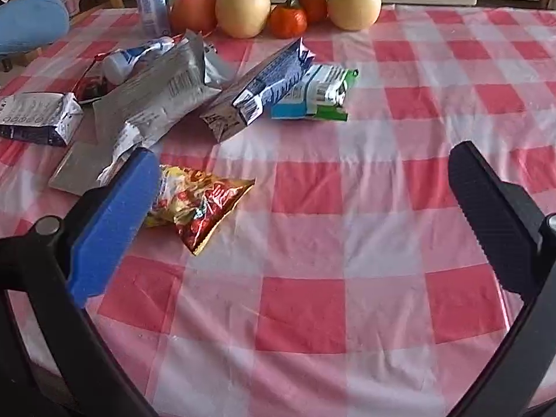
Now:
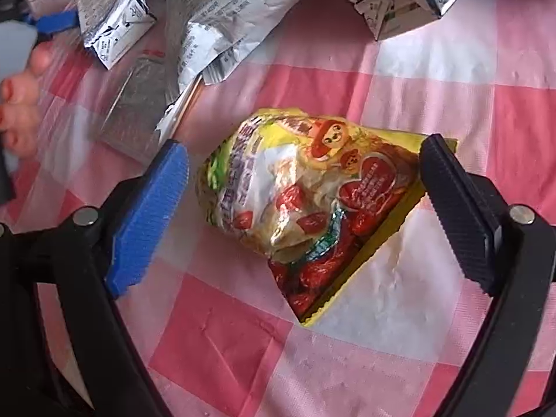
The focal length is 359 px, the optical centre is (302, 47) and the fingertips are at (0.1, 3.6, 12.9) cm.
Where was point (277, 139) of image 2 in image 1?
[175, 172]
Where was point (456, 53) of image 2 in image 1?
[258, 148]
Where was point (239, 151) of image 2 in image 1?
[160, 175]
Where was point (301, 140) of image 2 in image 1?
[185, 174]
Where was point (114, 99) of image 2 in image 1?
[57, 165]
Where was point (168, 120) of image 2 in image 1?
[104, 175]
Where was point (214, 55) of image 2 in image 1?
[132, 144]
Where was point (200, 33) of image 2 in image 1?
[130, 128]
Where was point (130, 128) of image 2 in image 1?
[74, 180]
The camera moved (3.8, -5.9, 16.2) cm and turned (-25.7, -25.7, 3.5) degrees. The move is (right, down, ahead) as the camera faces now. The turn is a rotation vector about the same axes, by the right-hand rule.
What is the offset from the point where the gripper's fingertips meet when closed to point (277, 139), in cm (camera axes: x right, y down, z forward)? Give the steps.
In image 1: (175, 172)
Lens distortion: too large to triangulate
Depth by eye ≈ 12.3 cm
Right of the camera = (x − centre x) × depth / focal length = (277 − 302) × 12.3 / 359 = -0.9 cm
Down from the camera = (y − centre y) × depth / focal length = (139 − 47) × 12.3 / 359 = 3.2 cm
From the fingertips = (right, down, depth) − fingertips = (-0.9, 3.2, 12.3) − (0.1, 3.6, 12.9) = (-1.0, -0.4, -0.6) cm
If I closed now, would that point be between the fingertips? yes
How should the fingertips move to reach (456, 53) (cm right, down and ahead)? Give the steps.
In image 1: (258, 148)
Lens distortion: too large to triangulate
Depth by eye ≈ 15.2 cm
Right of the camera ≈ 7.0 cm
Down from the camera ≈ 0.3 cm
From the fingertips = (right, down, depth) − fingertips = (7.0, 0.3, 15.2) − (0.1, 3.6, 12.9) = (6.9, -3.3, 2.3) cm
If I closed now, would that point be between the fingertips? no
